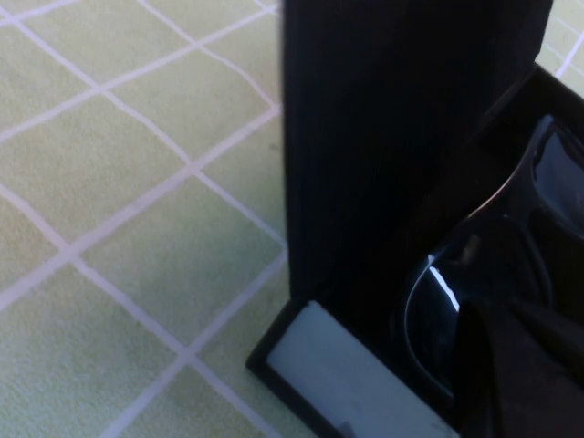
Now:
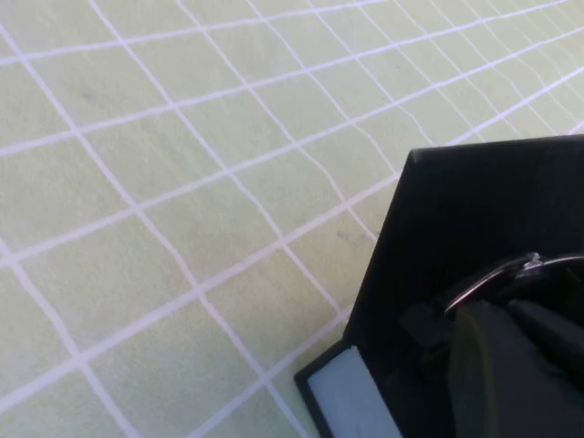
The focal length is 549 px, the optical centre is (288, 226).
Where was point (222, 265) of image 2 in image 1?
[103, 213]
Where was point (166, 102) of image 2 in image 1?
[2, 18]
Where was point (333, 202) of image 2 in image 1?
[258, 108]
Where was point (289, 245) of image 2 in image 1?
[204, 170]
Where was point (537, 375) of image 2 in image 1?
on the gripper
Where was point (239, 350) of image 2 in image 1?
[142, 324]
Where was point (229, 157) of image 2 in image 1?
[100, 71]
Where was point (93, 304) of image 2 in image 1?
out of view
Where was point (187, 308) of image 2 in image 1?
[53, 281]
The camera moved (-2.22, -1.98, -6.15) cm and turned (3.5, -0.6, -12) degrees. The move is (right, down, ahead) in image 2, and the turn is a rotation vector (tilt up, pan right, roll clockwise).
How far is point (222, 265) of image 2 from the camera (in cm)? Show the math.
Match in image 1: (103, 213)
Lens distortion: small
Without the rotation = (103, 213) rotated by (-3.5, 0.6, 12) degrees = (113, 209)
Parallax in x = 113 - 222 = -109 px
Pixels from centre = 113 - 288 = -175 px
Depth = (focal length × move right - pixels from centre × move ahead) / parallax = (549 × (-2.22) - (-175) × (-6.15)) / (-109) = (-1218.78 - 1076.25) / (-109) = -2295.03 / (-109) = 21.1 cm
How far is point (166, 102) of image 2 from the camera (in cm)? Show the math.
Match in image 1: (2, 18)
Lens distortion: small
Without the rotation = (2, 18) rotated by (-3.5, 0.6, 12) degrees = (60, 4)
Parallax in x = 60 - 166 = -106 px
Pixels from centre = 60 - 288 = -228 px
Depth = (focal length × move right - pixels from centre × move ahead) / parallax = (549 × (-2.22) - (-228) × (-6.15)) / (-106) = (-1218.78 - 1402.2) / (-106) = -2620.98 / (-106) = 24.7 cm
